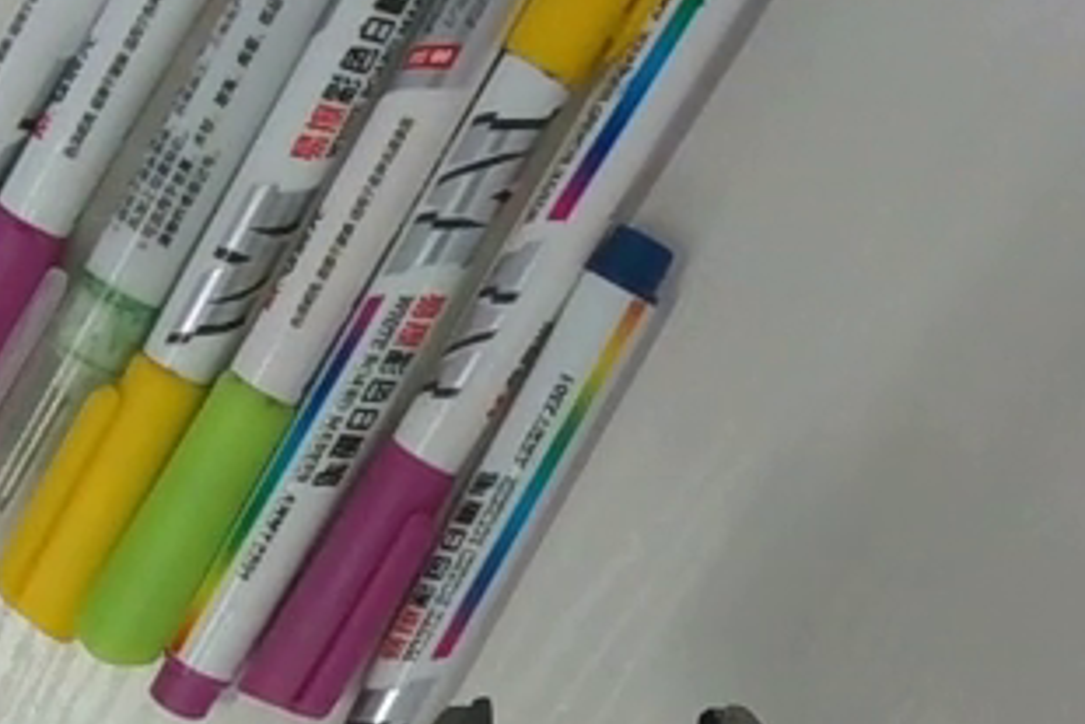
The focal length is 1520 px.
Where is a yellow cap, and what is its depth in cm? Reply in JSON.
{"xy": [131, 421], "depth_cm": 20.2}
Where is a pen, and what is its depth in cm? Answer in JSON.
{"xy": [337, 610], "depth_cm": 20.5}
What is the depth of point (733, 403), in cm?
20.9
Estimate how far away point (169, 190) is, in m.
0.196
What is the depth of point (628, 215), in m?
0.204
